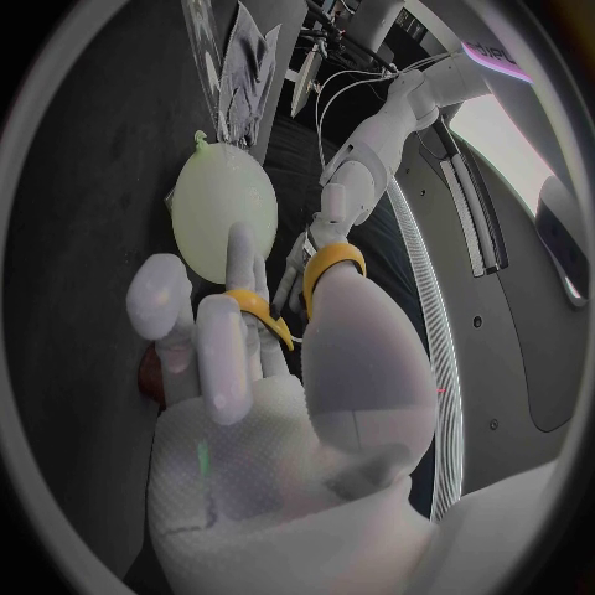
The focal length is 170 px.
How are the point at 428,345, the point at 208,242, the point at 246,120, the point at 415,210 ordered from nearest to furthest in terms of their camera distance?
1. the point at 208,242
2. the point at 246,120
3. the point at 428,345
4. the point at 415,210

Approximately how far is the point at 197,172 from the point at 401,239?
214.7 cm

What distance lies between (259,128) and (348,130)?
2.332 meters

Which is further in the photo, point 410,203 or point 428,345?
point 410,203

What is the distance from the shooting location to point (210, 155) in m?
0.149

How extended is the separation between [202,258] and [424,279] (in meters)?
1.890

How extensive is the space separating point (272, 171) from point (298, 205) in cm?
35.1

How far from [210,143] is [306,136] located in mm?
2172

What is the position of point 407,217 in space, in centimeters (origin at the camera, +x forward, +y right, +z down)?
(172.0, 143.0, -79.2)

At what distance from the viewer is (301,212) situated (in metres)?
1.142

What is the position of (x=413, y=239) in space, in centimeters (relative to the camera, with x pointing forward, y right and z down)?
(159.4, 138.8, -52.3)

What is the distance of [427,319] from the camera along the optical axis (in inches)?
51.01

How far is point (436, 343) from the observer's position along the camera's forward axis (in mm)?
1145

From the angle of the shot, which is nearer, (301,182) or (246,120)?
(246,120)

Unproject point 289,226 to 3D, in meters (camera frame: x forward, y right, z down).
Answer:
(1.036, -0.022, -0.361)

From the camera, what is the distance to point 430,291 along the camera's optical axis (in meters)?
1.305

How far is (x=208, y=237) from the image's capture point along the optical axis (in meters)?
0.172

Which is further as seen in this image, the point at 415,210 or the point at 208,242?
the point at 415,210

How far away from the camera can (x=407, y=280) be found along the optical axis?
4.736ft

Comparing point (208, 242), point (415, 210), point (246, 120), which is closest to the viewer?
point (208, 242)

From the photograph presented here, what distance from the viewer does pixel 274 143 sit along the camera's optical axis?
1442mm

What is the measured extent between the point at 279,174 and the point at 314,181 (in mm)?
340

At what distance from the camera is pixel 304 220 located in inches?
43.79
